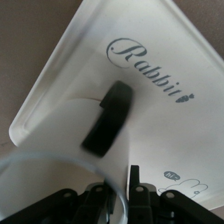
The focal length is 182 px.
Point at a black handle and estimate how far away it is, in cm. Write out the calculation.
Pixel: (109, 118)
Endpoints: (100, 114), (123, 125)
Size in pixels = √((123 − 100)² + (125 − 114)²) = 25 px
Real size ≈ 1.9 cm
Depth = focal length × real size / size in pixels = 182 × 1.9 / 25 = 13.8 cm
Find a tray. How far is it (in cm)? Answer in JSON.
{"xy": [208, 122], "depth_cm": 18.4}
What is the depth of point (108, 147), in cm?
12.6
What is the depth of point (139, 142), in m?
0.209
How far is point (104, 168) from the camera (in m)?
0.115
